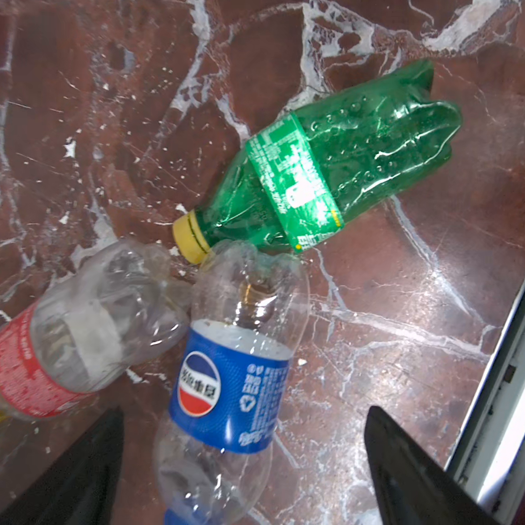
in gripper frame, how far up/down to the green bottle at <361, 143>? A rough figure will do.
6 cm up

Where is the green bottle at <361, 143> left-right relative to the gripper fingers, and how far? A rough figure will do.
6 cm to the right

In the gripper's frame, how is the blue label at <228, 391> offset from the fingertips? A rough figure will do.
1 cm to the left, then 3 cm down, then 4 cm forward

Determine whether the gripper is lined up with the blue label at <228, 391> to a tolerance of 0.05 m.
Yep

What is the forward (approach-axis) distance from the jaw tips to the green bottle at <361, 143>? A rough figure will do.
10 cm

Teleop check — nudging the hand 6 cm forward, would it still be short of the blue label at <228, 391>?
Nope

